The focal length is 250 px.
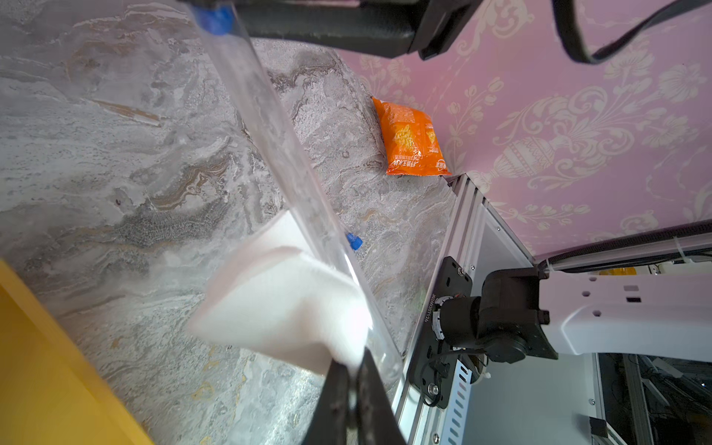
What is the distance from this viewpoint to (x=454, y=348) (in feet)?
1.167

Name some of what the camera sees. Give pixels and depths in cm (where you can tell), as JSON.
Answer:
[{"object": "orange bag", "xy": [414, 138], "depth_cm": 40.2}, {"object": "held test tube", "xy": [277, 127]}]

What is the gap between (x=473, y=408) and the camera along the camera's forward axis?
14.33 inches

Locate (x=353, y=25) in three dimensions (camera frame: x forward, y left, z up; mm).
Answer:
(92, 0, 67)

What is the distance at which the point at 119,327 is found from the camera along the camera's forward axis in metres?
0.193

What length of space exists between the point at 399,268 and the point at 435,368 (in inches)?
5.14

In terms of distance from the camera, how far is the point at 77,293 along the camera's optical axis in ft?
0.609

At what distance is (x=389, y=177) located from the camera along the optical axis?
0.415m

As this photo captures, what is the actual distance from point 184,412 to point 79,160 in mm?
213

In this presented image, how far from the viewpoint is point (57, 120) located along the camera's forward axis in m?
0.209

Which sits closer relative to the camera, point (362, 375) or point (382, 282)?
point (362, 375)

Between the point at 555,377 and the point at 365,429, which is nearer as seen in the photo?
the point at 365,429

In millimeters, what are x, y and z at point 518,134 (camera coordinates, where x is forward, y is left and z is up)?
(462, -308, 147)

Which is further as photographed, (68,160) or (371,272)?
(371,272)

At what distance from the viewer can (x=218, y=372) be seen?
0.715 feet

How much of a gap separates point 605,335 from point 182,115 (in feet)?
1.464

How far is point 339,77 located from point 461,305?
0.382m

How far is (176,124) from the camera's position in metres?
0.258
